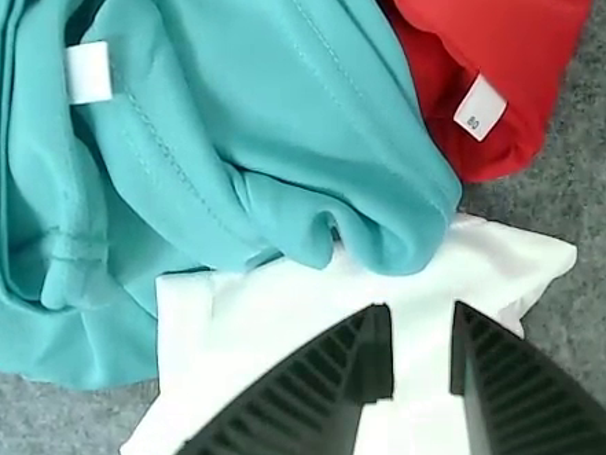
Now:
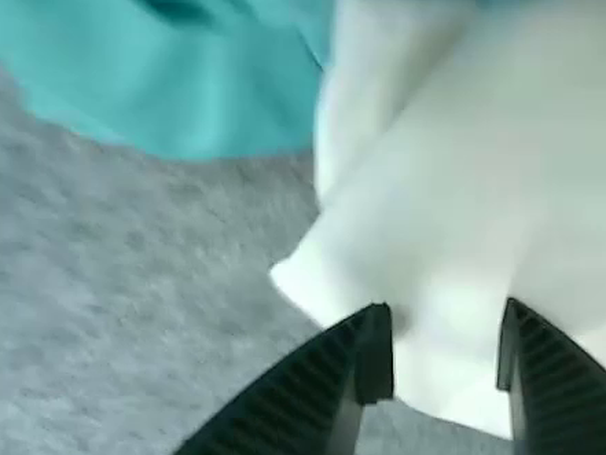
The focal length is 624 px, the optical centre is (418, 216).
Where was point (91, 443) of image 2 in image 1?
out of view
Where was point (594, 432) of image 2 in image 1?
on the gripper
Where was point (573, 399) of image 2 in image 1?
on the gripper
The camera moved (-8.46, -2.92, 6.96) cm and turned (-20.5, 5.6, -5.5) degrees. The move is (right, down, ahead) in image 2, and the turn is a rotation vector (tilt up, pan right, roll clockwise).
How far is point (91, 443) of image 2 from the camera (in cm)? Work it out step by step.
Match in image 1: out of view, so can't triangulate
Depth by eye ≈ 22.1 cm
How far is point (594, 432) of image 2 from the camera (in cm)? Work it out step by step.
Match in image 1: it moves with the camera, so can't triangulate
Depth by eye ≈ 9.1 cm
